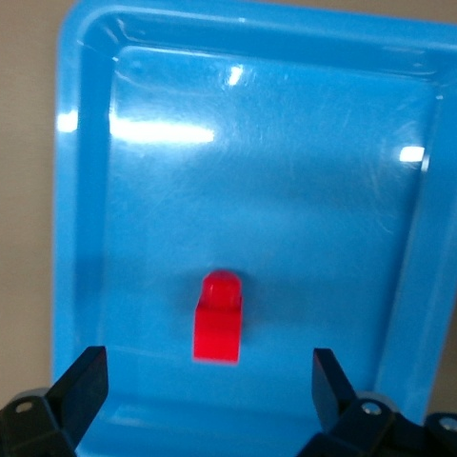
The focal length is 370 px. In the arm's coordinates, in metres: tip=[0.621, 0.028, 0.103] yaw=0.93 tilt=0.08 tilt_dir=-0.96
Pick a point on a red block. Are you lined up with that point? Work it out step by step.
Red block: pixel (219, 316)
Where the gripper would land: (219, 308)
Offset right in the image ≈ -0.001 m
Offset up in the image ≈ -0.004 m
Image right, in the arm's axes = (cos(yaw), sin(yaw)) = (cos(0.93), sin(0.93)) = (0.598, 0.802)
Image up, in the arm's axes = (-sin(yaw), cos(yaw)) = (-0.802, 0.598)
Move = offset right × image right + offset up × image up = -0.001 × (0.598, 0.802) + (-0.004) × (-0.802, 0.598) = (0.003, -0.003) m
Goal = tip + move = (0.621, 0.028) + (0.003, -0.003) = (0.624, 0.025) m
Length of the move = √(0.003² + (-0.003)²) = 0.004 m
Lined up (within 0.02 m)? 0.004 < 0.02, so yes
